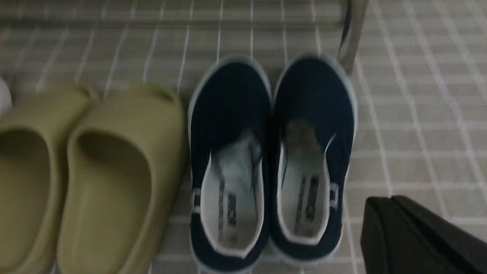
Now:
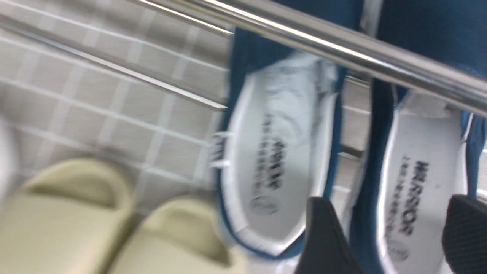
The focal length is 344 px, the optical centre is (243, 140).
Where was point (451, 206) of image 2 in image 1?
on the gripper
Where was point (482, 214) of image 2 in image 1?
on the gripper
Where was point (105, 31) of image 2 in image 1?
out of view
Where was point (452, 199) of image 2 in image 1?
on the gripper
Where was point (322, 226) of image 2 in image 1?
on the gripper
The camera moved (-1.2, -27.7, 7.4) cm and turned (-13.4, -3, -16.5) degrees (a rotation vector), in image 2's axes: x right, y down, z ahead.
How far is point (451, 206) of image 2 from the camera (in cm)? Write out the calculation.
Match in image 1: it moves with the camera, so can't triangulate
Estimated depth ≈ 11.7 cm
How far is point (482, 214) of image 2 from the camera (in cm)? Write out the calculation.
Match in image 1: it moves with the camera, so can't triangulate
Estimated depth ≈ 10.3 cm
